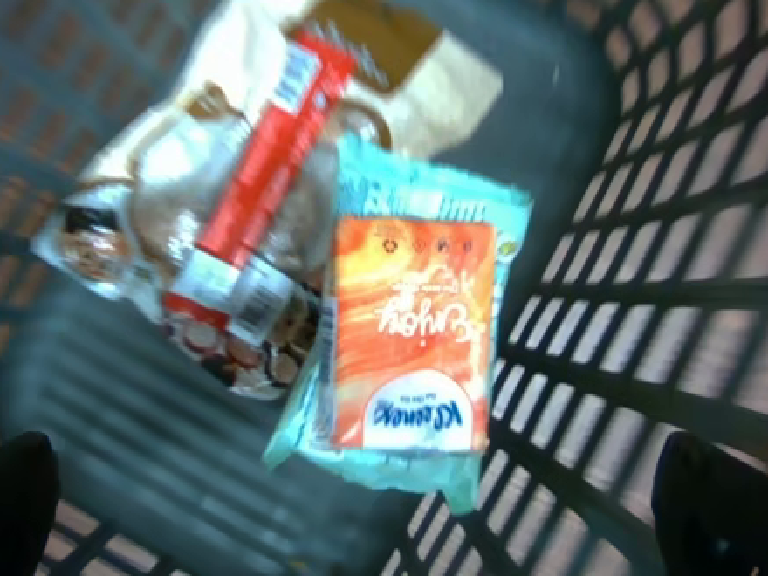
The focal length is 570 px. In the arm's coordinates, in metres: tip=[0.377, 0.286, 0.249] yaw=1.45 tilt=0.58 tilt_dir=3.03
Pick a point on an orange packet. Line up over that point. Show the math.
Orange packet: pixel (416, 264)
Spot straight below the gripper: (343, 400)
Offset right in the image ≈ 0.023 m
Offset up in the image ≈ 0.043 m
Image right, in the arm's axes = (cos(yaw), sin(yaw)) = (cos(1.45), sin(1.45)) = (0.121, 0.993)
Image up, in the arm's axes = (-sin(yaw), cos(yaw)) = (-0.993, 0.121)
Move = offset right × image right + offset up × image up = 0.023 × (0.121, 0.993) + 0.043 × (-0.993, 0.121) = (-0.040, 0.028) m
Goal = tip + move = (0.377, 0.286) + (-0.040, 0.028) = (0.337, 0.314) m
Distance to move = √((-0.040)² + 0.028²) = 0.049 m
Lined up before moving (within 0.02 m)? 0.049 ≥ 0.02, so no
